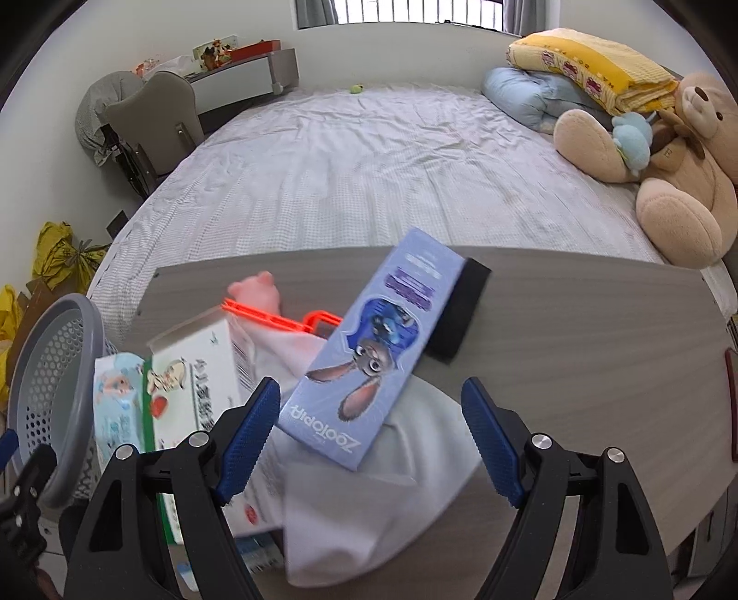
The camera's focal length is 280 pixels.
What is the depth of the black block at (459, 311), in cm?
16.8
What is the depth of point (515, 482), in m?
0.061
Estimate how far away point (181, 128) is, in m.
0.753
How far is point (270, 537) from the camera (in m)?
0.114
